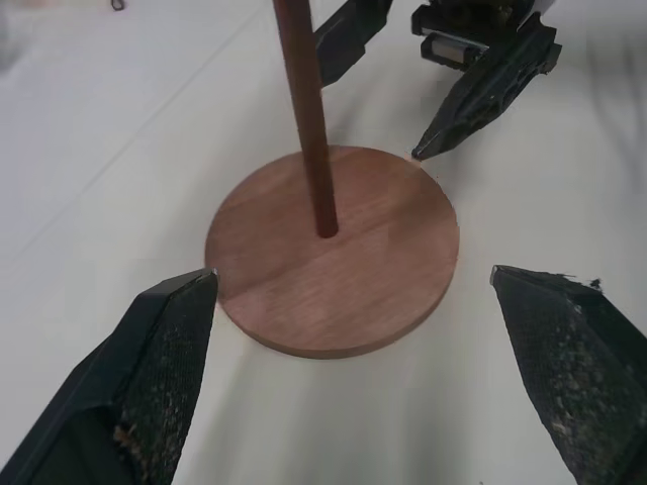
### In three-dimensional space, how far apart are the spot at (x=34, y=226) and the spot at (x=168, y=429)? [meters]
Close to 0.273m.

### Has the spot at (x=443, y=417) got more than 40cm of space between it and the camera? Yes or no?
No

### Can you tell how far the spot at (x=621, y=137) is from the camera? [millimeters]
247mm.

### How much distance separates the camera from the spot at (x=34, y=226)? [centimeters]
I'd estimate 27.6cm.

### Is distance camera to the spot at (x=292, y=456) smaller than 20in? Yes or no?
Yes

